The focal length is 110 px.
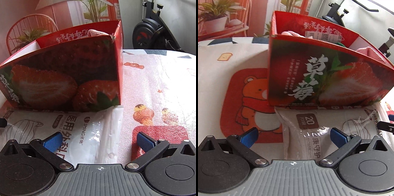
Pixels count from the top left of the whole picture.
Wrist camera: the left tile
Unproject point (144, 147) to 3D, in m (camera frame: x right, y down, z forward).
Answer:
(0.049, 0.053, 0.107)

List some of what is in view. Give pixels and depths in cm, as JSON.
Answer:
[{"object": "red strawberry-print box", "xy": [59, 78], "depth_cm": 16.3}, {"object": "exercise bike", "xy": [158, 29], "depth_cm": 70.1}]

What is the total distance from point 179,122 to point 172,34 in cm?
84.3

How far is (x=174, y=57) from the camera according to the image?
333 mm

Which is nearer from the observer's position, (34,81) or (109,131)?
(109,131)

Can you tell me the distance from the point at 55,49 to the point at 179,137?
0.218m

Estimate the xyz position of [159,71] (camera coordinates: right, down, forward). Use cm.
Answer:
(16.5, -7.3, 27.2)

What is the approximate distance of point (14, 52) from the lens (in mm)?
654

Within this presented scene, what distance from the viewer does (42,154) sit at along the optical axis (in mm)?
65

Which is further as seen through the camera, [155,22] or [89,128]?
[155,22]

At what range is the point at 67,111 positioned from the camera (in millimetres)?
213

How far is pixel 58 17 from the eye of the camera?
2.067 ft

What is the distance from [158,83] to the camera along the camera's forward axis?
9.31 inches

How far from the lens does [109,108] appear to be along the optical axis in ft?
0.597

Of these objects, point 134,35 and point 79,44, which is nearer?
point 79,44

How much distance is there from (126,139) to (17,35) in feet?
3.029

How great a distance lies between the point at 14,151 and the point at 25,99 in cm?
18.8

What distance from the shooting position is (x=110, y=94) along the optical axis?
0.167 m
